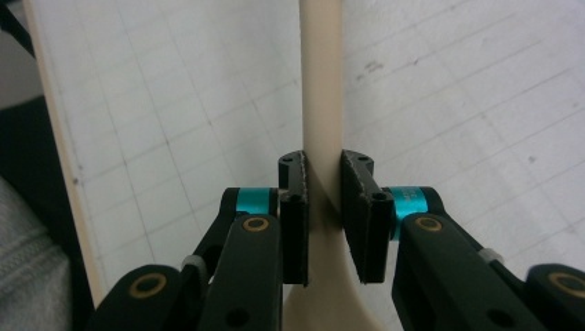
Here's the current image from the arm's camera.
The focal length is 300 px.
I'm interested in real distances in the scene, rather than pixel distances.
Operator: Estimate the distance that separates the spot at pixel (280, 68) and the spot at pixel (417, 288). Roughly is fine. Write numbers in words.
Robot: one hundred twenty-six millimetres
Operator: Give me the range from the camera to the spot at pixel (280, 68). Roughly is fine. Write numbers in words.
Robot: one hundred fifty-eight millimetres
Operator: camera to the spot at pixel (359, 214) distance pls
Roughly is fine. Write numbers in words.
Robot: eighty-two millimetres
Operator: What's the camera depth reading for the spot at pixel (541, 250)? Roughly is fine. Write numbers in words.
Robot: one hundred twenty-one millimetres
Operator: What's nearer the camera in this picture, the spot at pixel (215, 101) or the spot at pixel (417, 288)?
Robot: the spot at pixel (417, 288)
